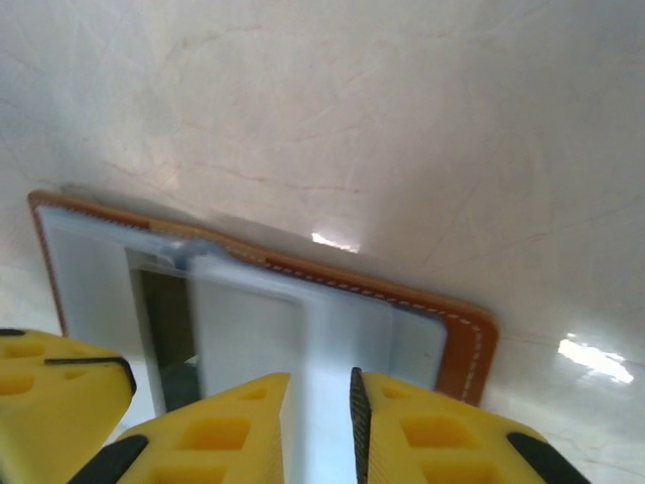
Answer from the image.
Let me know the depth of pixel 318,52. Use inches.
Roughly 3.3 inches from the viewpoint.
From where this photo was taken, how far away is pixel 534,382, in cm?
The camera is 8.9 centimeters from pixel 534,382.
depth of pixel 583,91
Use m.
Depth: 0.066 meters.
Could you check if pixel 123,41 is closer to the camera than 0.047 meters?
no
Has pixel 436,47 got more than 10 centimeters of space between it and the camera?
no
